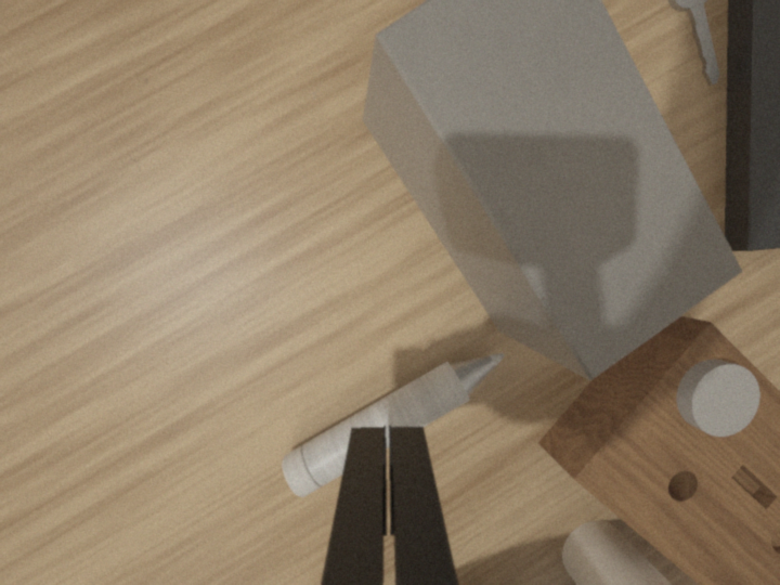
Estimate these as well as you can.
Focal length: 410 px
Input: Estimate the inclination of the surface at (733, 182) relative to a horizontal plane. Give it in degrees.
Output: 90 degrees
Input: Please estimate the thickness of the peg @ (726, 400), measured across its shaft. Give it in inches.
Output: 1 inch
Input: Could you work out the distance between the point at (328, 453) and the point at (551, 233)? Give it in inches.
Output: 5 inches
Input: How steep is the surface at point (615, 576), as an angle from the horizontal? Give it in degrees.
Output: 90 degrees
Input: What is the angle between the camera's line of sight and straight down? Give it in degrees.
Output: 9 degrees
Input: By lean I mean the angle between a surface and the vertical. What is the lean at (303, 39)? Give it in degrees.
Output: 90 degrees
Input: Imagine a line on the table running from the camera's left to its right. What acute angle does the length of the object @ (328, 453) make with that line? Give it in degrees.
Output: 29 degrees
